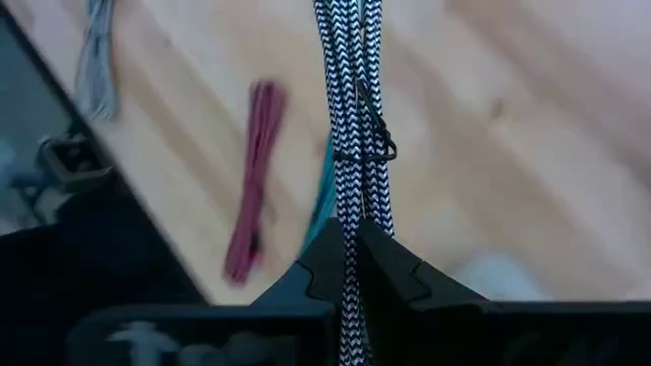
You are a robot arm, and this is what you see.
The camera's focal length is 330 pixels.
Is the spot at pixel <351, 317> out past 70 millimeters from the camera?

Yes.

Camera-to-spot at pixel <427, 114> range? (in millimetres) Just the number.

216

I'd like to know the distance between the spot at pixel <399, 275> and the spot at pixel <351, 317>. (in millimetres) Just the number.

33

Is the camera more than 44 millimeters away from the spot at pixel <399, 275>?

Yes.

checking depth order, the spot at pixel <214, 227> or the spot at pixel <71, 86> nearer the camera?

spot at pixel <214, 227>

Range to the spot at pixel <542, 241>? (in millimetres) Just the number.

200

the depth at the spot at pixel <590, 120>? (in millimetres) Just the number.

182

